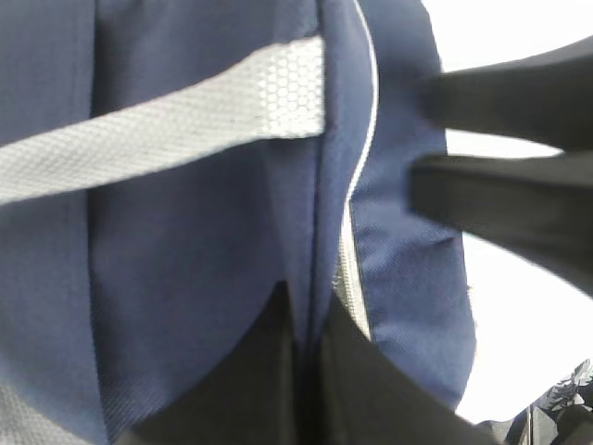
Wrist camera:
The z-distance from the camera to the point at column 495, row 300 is 437mm.
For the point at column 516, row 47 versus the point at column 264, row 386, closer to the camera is the point at column 264, row 386.
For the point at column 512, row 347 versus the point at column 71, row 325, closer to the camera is the point at column 71, row 325.
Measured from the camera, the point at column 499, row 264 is 435mm away.
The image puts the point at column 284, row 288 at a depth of 113mm.
